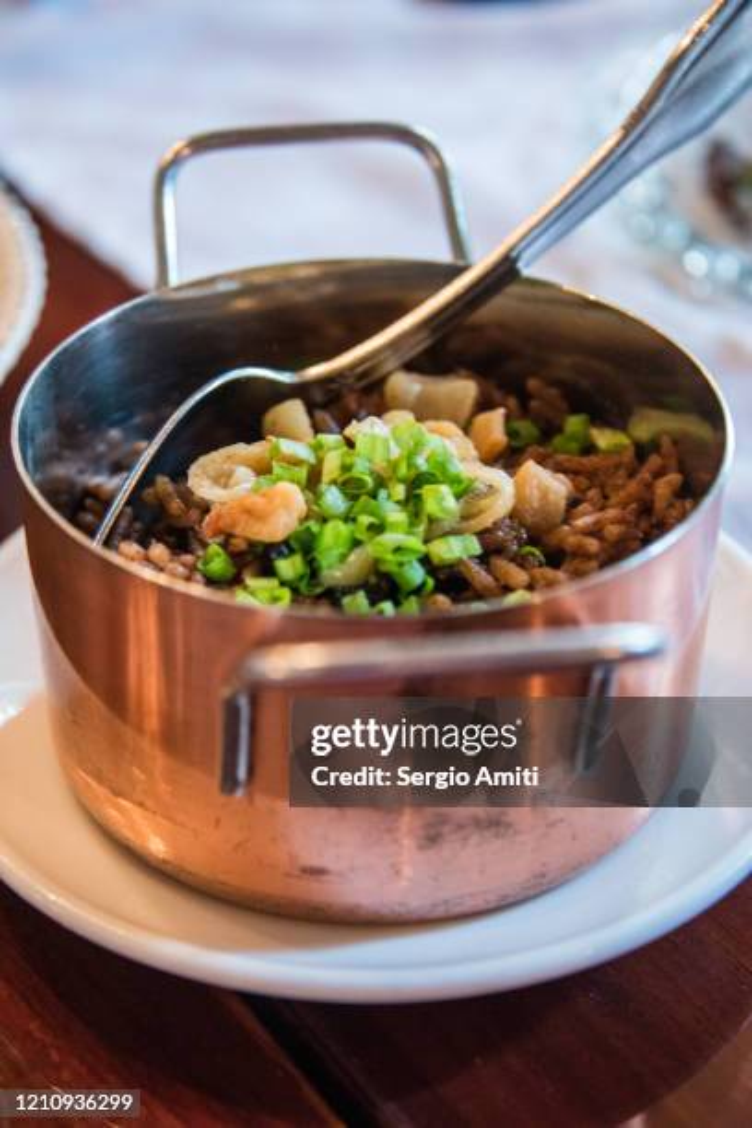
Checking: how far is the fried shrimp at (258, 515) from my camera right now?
45.5 cm

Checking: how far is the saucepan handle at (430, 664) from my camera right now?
36.8 cm

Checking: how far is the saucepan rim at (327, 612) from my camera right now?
37.7 cm

